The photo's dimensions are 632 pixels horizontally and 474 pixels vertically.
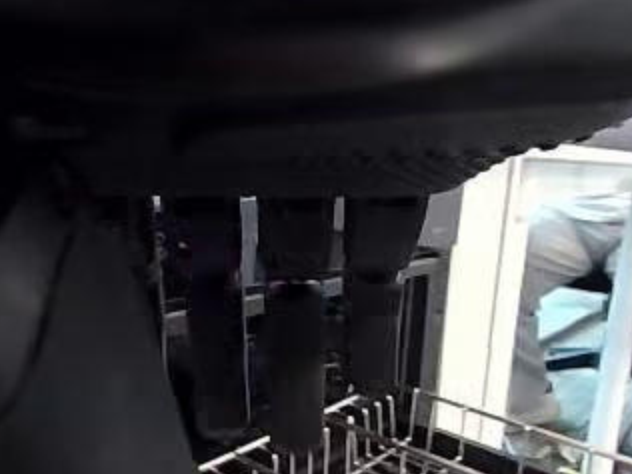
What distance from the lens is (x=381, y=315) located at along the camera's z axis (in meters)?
0.15

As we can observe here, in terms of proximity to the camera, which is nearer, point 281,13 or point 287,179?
point 281,13

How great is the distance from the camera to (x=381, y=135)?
70mm

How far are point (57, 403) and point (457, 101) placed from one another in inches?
1.99

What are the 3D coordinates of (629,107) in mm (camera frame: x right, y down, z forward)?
(36, -15, 72)

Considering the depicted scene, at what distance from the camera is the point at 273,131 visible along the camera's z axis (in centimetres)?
6.6

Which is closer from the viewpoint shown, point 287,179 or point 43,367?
point 43,367

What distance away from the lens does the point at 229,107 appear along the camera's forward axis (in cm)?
6.1

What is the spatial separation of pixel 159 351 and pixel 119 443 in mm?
14

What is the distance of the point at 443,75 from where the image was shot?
0.06m

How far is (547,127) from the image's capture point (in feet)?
0.24

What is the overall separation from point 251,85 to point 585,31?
0.03 m

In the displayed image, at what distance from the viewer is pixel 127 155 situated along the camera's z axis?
67 millimetres

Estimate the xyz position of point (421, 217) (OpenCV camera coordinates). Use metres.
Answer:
(0.023, -0.004, 0.134)

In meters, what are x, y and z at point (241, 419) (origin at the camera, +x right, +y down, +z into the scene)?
(-0.019, 0.045, 0.149)

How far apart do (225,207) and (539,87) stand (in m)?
0.07

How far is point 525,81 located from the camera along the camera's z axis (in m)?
0.06

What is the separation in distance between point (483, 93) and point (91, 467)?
0.184 ft

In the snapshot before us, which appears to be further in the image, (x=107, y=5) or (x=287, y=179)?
(x=287, y=179)

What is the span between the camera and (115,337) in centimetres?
6.4

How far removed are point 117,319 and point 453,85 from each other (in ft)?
0.14
